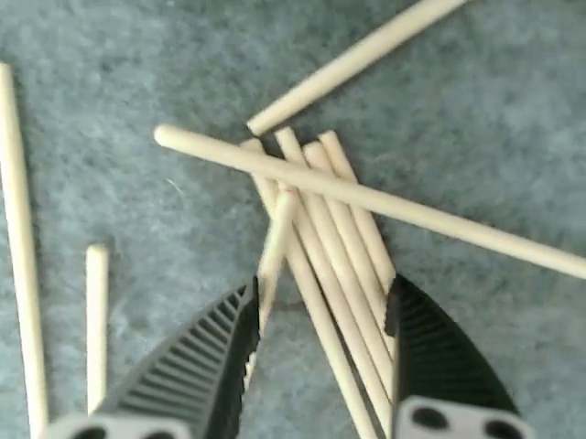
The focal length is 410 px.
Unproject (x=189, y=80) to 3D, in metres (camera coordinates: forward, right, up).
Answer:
(0.110, -0.027, 0.037)

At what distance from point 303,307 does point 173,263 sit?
43 mm

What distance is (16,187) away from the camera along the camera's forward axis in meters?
0.117

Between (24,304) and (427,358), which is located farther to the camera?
(24,304)

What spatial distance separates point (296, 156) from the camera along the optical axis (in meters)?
0.112

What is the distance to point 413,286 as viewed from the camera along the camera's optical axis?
0.372ft

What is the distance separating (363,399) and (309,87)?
4.20 inches

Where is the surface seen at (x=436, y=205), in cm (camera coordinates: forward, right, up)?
(12.1, 4.2, 0.4)

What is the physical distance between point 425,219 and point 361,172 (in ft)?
0.075

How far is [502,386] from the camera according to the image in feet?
0.251

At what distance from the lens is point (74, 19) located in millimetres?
105

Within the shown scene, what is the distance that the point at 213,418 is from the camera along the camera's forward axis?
7.7cm

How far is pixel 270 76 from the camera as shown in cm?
11.0

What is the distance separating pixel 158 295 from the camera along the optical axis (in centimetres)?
13.1

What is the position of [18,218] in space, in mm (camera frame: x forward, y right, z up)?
(120, -79, 0)

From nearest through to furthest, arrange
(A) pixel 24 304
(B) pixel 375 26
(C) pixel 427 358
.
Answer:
(C) pixel 427 358 → (B) pixel 375 26 → (A) pixel 24 304

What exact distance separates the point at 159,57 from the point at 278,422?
125 mm

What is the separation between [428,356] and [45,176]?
11.2 centimetres

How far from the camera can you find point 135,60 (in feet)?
0.356

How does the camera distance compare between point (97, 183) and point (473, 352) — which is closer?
point (473, 352)

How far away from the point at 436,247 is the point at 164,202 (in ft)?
0.270

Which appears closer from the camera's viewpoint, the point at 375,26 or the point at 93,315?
the point at 375,26

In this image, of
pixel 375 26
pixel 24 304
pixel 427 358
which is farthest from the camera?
pixel 24 304
